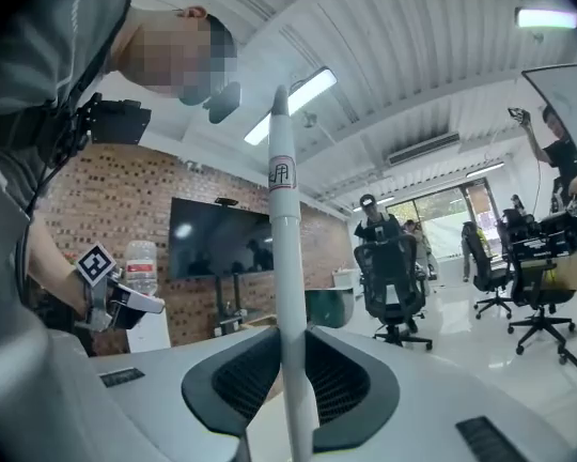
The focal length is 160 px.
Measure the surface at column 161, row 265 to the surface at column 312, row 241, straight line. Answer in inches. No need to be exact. Estimated: 125 inches.
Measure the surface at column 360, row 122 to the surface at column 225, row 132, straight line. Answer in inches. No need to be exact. Estimated: 87 inches.
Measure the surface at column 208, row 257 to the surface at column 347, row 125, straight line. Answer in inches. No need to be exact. Estimated: 115 inches.
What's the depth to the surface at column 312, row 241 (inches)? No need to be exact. I'd say 157 inches.
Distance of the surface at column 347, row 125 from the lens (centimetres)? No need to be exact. Estimated at 242 centimetres.
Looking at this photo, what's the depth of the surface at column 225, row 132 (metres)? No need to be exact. I'd estimate 2.33 metres.
